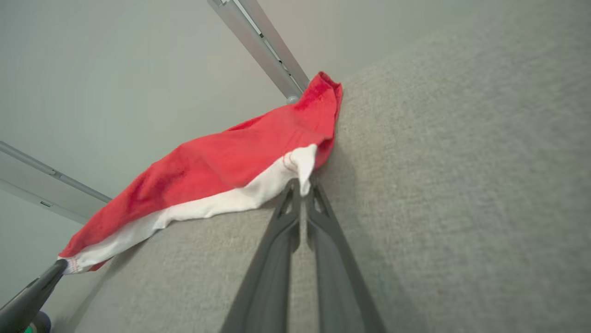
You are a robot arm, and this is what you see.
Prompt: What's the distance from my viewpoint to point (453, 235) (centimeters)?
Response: Depth: 7.9 cm.

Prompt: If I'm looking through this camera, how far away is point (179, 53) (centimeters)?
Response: 48.8 cm from the camera.

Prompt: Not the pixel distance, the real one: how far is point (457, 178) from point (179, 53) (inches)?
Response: Roughly 22.3 in.

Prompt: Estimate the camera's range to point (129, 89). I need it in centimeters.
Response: 55.7 cm from the camera.

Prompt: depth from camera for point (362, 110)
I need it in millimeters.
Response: It's 149 mm away.

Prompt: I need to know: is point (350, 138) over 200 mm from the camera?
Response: no

